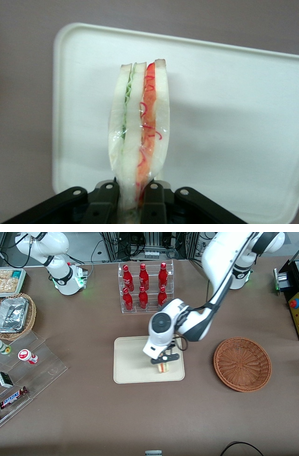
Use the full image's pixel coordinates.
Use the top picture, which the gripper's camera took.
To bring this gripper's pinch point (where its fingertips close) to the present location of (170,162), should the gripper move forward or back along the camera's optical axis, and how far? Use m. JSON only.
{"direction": "forward", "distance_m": 0.114}

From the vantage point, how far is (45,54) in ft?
0.809

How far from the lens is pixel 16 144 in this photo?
27.9 centimetres

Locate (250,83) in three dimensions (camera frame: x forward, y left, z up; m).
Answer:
(0.247, -0.137, 0.043)

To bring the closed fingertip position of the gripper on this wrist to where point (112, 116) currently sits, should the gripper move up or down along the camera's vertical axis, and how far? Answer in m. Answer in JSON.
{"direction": "up", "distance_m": 0.051}

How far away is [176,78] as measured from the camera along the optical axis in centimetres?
24.8

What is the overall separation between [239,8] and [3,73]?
0.329 meters

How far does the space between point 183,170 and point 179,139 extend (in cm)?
5.1

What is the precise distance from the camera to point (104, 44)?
0.240 meters

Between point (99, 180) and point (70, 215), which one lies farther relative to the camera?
point (99, 180)

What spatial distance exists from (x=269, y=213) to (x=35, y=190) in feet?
1.263

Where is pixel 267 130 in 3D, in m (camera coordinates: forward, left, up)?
(0.262, -0.169, -0.023)

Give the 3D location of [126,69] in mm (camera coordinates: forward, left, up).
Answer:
(172, 23, 43)

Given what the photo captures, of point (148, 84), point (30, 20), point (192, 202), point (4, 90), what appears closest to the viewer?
point (192, 202)

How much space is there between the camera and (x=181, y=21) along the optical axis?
9.14 inches

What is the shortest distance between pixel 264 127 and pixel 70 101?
283 mm

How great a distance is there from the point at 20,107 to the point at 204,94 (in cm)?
26.8

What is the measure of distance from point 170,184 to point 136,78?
7.63 inches

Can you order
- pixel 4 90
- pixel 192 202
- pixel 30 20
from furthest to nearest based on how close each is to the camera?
1. pixel 4 90
2. pixel 30 20
3. pixel 192 202

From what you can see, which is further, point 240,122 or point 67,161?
point 67,161

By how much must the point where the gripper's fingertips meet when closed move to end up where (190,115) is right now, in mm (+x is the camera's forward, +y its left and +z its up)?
(96, -69, 52)

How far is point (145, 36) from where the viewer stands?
0.775 ft

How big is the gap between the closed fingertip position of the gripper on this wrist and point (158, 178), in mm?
30

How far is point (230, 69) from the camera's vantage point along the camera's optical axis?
24.3 centimetres

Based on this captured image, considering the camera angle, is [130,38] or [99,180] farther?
[99,180]

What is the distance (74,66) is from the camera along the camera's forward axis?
0.811ft

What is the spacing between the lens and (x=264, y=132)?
26.3 cm
